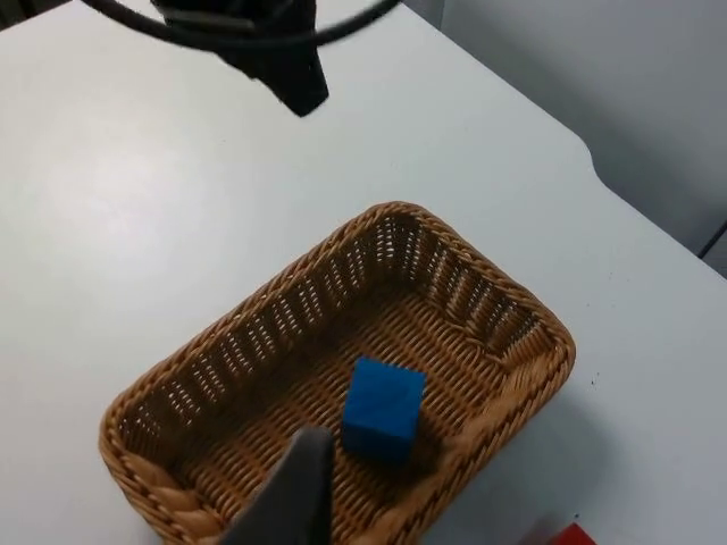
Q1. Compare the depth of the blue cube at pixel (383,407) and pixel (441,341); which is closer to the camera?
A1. blue cube at pixel (383,407)

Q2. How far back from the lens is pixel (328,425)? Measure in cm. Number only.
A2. 51.0

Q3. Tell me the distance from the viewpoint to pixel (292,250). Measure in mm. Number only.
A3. 600

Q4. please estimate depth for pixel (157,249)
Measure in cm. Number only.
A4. 59.1

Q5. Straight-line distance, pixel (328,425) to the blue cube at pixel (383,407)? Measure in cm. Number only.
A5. 6.6

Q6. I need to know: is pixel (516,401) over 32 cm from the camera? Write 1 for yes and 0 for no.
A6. 1

